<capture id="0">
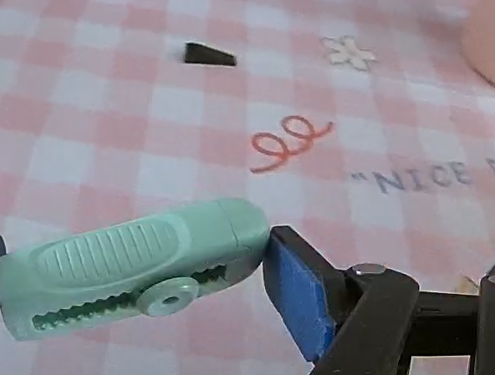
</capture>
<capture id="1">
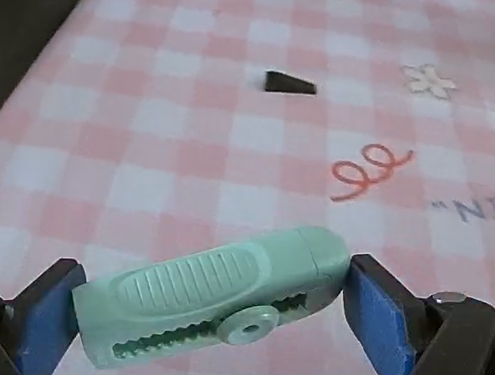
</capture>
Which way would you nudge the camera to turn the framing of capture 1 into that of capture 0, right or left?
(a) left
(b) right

b

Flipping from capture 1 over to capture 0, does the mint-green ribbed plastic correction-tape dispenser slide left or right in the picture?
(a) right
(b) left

b

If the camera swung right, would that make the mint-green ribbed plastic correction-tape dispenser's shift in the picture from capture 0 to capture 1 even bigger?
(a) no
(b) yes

a

